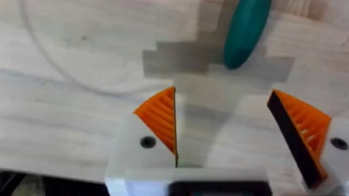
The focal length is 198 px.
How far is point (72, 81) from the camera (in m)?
0.266
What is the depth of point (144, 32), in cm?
23.4
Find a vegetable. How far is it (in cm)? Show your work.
Position in the image: (246, 31)
Opposite edges: (229, 27), (259, 37)
Size in the image = √((259 − 229)² + (37 − 27)²) = 32 px
Real size ≈ 3.3 cm
Distance = focal length × real size / size in the image = 198 × 3.3 / 32 = 20.4 cm
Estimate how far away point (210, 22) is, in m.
0.226
